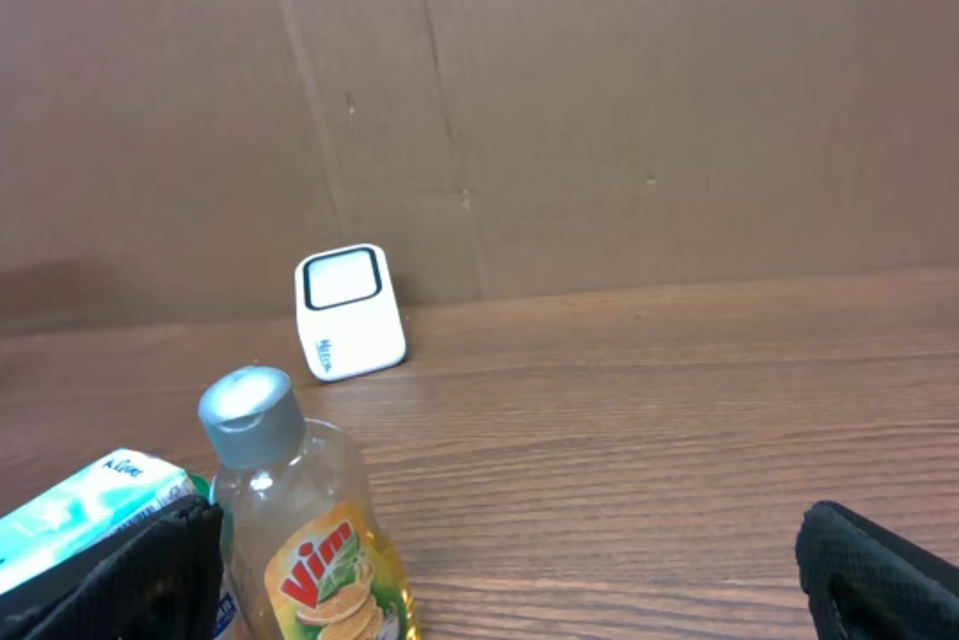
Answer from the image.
[request] Sideways distance, fingertips to the bottle located at 318,584?
[reply] 78 mm left
[request] What is the projected distance from the fingertips to the bottle located at 318,584 along the approach direction?
[reply] 82 mm
[request] What's the image-vertical offset of the bottle located at 318,584 from the gripper's line in the wrist camera?
[reply] 110 mm down
